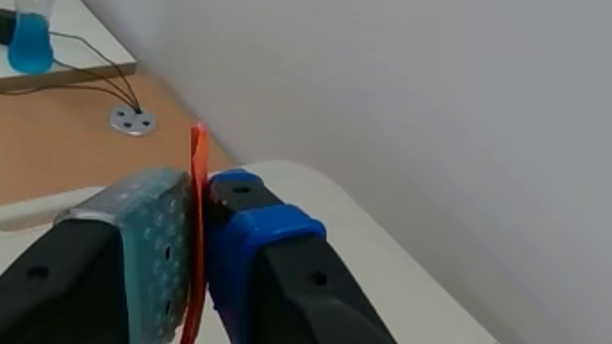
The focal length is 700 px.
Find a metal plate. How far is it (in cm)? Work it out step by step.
Location: (125, 122)
Endpoints: (109, 116), (156, 126)
Size in pixels = √((156 − 109)² + (126 − 116)²) = 48 px
Actual size ≈ 7.3 cm
Distance = focal length × actual size ÷ size in pixels = 700 × 7.3 ÷ 48 = 106.5 cm
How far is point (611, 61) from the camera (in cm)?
60.7
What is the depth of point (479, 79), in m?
0.712
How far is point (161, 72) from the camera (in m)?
1.176
